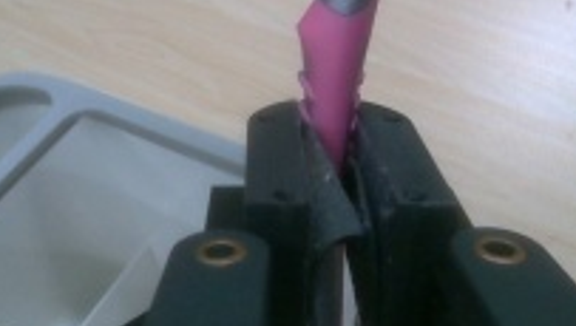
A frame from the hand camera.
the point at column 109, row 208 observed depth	202 mm
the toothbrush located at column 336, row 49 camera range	92 mm
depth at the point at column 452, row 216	78 mm
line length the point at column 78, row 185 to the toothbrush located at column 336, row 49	119 mm
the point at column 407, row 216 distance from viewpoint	77 mm
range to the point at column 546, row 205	266 mm
